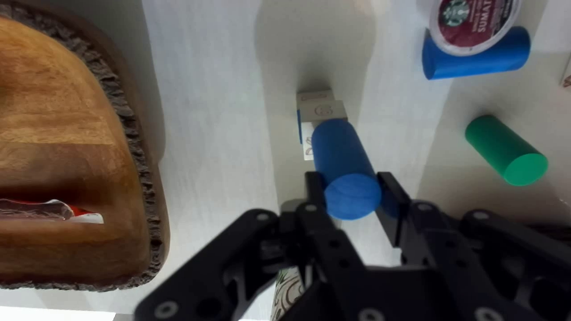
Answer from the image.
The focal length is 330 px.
width of the green block in scene: 1.1 inches
the blue cylinder located at <344, 167> physical width: 1.0 inches
the green block long side: 2.5 inches
lens-to-green block distance: 8.8 inches
the green block located at <512, 156> → the blue cylinder located at <344, 167> length: 5.6 inches
